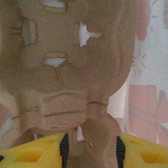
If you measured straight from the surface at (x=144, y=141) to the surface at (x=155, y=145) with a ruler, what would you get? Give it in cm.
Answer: Somewhere around 0.6cm.
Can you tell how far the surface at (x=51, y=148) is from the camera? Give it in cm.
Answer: Around 6.9cm.
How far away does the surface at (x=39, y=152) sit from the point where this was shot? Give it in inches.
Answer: It's 2.8in away.
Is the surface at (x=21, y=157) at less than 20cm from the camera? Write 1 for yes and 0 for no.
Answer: 1
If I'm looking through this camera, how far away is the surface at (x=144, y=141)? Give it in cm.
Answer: It's about 7.4cm away.
